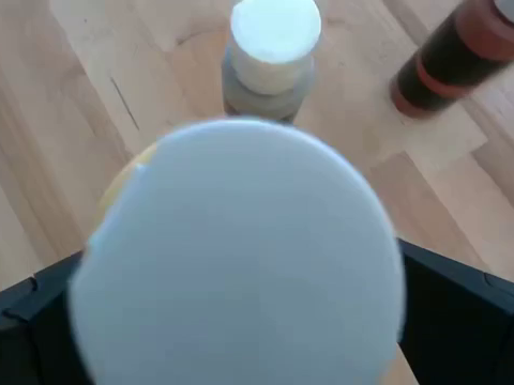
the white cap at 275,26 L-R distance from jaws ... Right 0.5 cm.
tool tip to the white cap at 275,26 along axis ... 1.5 cm.
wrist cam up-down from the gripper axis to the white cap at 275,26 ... Up 6.4 cm.
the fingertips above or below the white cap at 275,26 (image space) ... Below.
